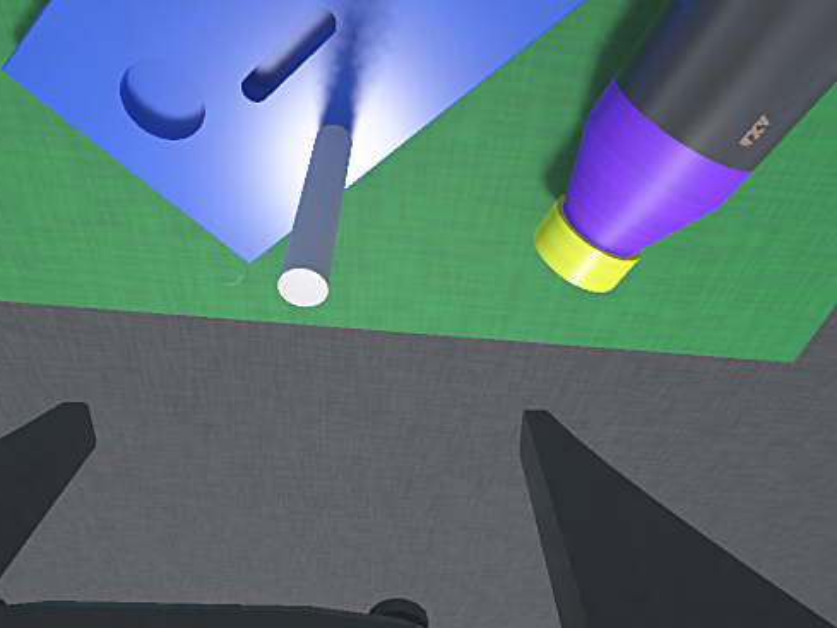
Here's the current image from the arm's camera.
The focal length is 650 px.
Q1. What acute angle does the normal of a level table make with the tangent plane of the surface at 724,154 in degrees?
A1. 85 degrees

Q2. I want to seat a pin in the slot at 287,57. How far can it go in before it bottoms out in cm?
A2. 0.9 centimetres

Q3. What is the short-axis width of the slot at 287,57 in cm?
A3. 0.8 centimetres

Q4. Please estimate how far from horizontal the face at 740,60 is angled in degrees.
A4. 27 degrees

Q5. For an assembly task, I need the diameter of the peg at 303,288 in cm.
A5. 1.1 centimetres

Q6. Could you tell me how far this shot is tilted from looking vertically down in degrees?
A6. 43 degrees

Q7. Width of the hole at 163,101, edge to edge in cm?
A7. 2.4 centimetres

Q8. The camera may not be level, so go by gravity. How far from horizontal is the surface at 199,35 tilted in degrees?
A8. 0 degrees

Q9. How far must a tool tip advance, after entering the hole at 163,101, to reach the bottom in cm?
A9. 0.7 centimetres

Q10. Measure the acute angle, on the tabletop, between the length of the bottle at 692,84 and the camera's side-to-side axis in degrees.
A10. 65 degrees

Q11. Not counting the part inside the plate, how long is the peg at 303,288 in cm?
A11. 6.6 centimetres

